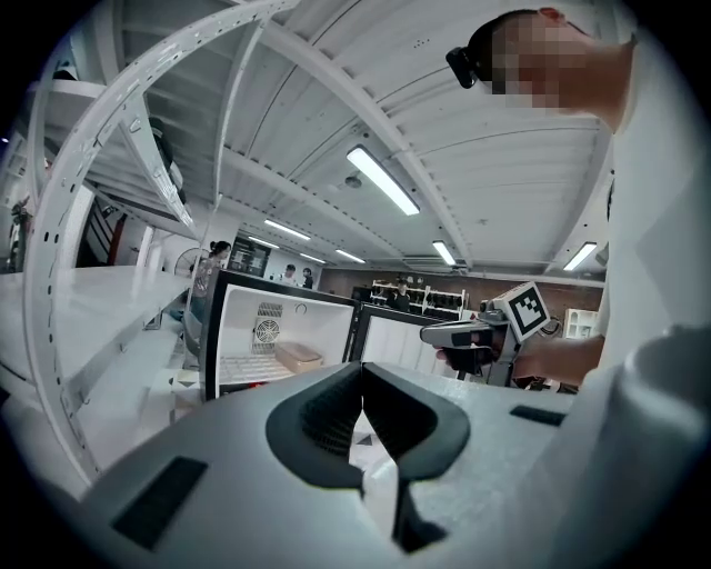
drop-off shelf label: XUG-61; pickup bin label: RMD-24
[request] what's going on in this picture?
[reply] a fisheye view past dark gripper jaws shows a person with a head-mounted device holding another gripper near a small open fridge, with shelving and a few other people in a white-ceilinged room.
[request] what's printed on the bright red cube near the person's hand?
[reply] the cube is white, not red, and it has a black and white square marker on it.
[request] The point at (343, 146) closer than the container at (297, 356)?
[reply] No.
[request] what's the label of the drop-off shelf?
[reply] XUG-61
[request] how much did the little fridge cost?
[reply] can't tell from the photo
